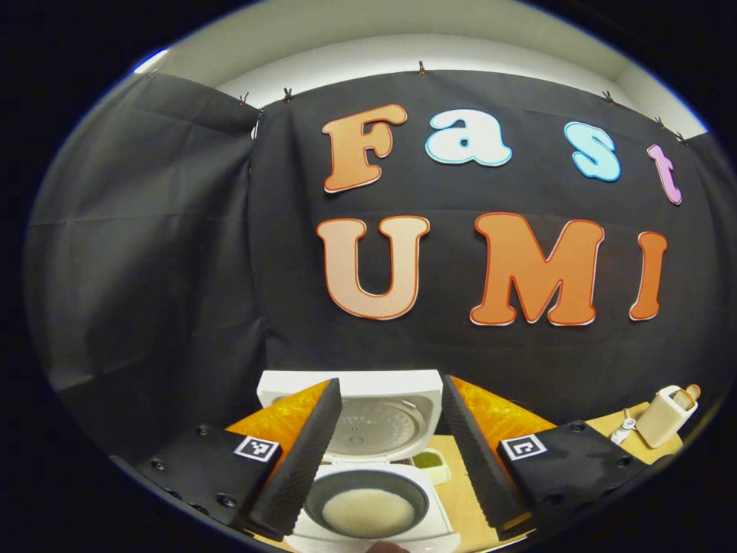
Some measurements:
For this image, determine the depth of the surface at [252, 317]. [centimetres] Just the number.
80.3
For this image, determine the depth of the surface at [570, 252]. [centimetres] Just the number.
43.3
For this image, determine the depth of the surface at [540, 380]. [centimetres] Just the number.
48.0
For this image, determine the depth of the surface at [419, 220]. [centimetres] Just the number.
59.4
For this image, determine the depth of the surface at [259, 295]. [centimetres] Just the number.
82.7
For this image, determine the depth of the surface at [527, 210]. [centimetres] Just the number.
47.4
